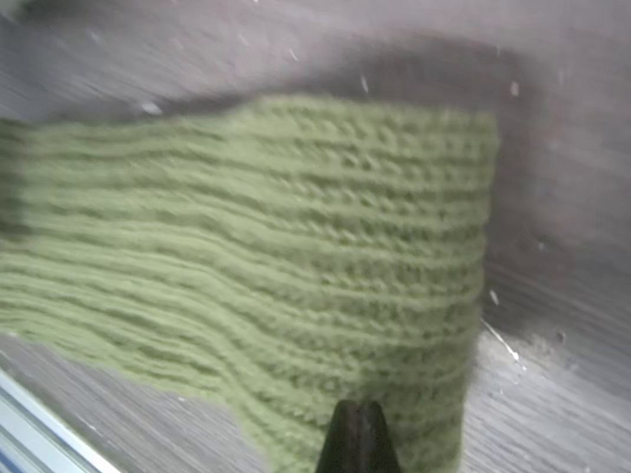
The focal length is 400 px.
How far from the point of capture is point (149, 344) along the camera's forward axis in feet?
0.51

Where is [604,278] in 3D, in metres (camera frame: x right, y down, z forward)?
(0.081, 0.011, 0.103)

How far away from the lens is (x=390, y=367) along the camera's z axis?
0.10m

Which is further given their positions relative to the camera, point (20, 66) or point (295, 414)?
point (20, 66)

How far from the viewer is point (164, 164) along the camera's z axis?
0.15 metres

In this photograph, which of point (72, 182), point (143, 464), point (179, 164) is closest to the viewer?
point (179, 164)

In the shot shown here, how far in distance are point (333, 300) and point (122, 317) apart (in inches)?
3.87

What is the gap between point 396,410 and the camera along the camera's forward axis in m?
0.10

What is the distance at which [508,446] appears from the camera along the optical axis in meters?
0.13

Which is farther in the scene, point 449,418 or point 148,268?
point 148,268

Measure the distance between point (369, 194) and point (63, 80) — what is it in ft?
0.56

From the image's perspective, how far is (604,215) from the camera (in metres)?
0.10

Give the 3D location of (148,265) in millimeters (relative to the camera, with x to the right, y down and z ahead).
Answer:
(-57, 8, 150)

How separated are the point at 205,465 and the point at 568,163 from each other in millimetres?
212

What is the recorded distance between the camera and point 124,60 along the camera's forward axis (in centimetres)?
17.0

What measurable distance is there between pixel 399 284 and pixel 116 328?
11.6 centimetres

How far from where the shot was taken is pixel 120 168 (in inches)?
6.20
